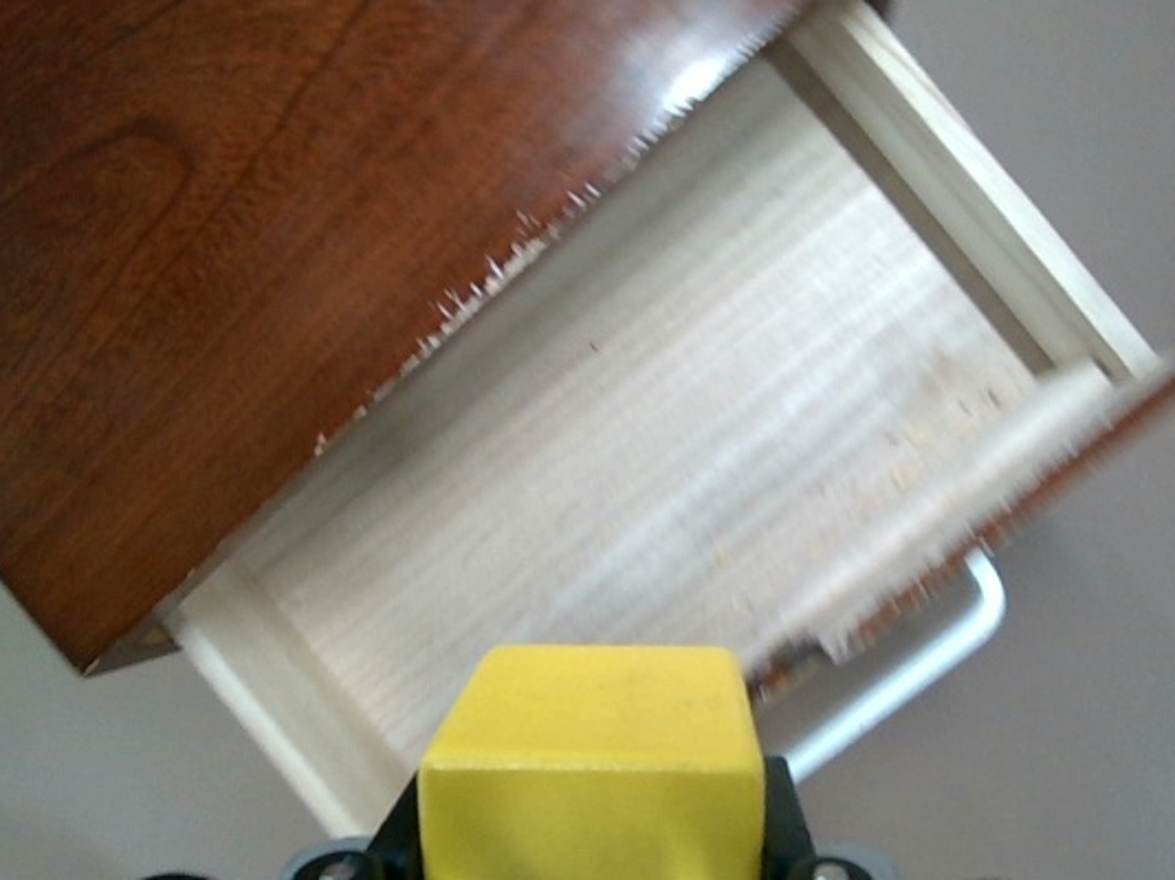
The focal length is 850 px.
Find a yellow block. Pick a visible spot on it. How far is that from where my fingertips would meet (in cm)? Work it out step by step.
Where the fingertips would meet: pixel (611, 801), depth ≈ 16.4 cm
Yellow block: pixel (590, 779), depth ≈ 11.8 cm
Ahead = object depth - fingertip depth = 11.8 - 16.4 = -4.6 cm
Right of the fingertips ≈ 0.0 cm
Down from the fingertips ≈ -2.0 cm
Distance = √(ahead² + right² + down²) = √((-4.6)² + 0.0² + (-2.0)²) = 5.0 cm
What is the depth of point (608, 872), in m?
0.12
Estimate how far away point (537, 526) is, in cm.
34.4
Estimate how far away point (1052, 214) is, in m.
0.43
